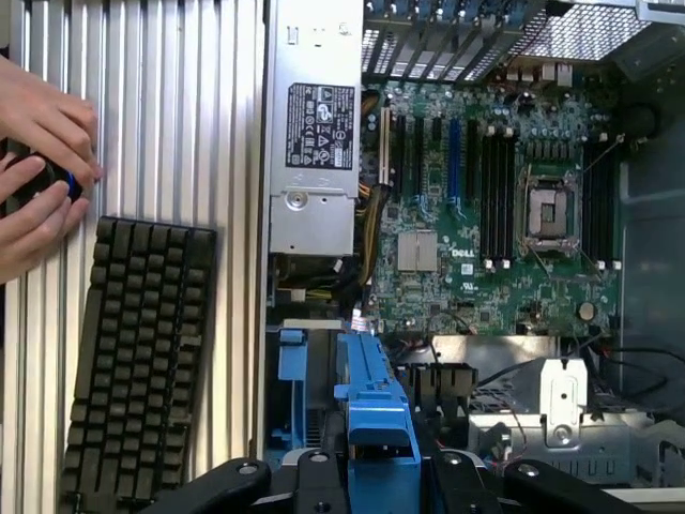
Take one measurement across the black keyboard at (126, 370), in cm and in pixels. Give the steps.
True size ≈ 12.1 cm
Opposite edges: (78, 363), (194, 380)
Size in pixels = √((194 − 78)² + (380 − 363)²) = 117 px
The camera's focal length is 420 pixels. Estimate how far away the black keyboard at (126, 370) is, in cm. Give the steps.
Distance = focal length × true size ÷ size in pixels = 420 × 12.1 ÷ 117 = 43.4 cm
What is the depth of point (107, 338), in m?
0.43
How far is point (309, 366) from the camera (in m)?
0.48
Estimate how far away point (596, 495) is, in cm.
8.7
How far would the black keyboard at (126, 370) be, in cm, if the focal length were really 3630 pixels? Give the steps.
Distance = focal length × true size ÷ size in pixels = 3630 × 12.1 ÷ 117 = 375.4 cm
